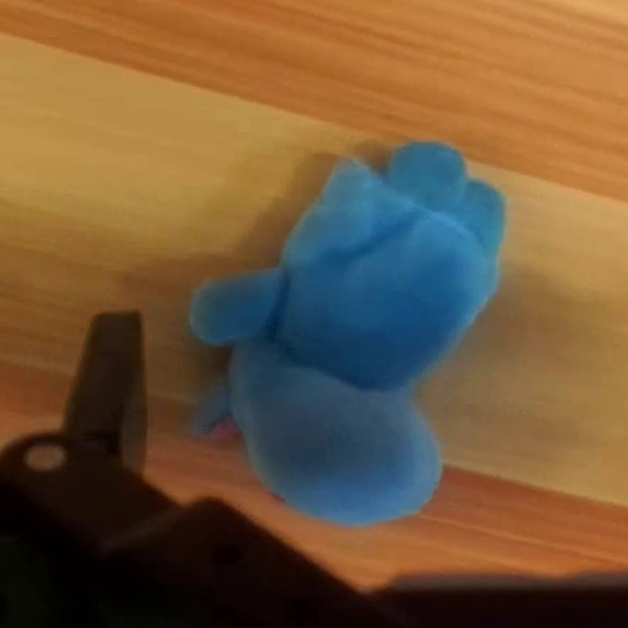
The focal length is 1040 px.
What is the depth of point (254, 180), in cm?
19.5
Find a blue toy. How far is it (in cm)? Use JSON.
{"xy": [339, 323], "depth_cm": 18.0}
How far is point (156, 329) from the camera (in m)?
0.20
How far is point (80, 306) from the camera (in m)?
0.20
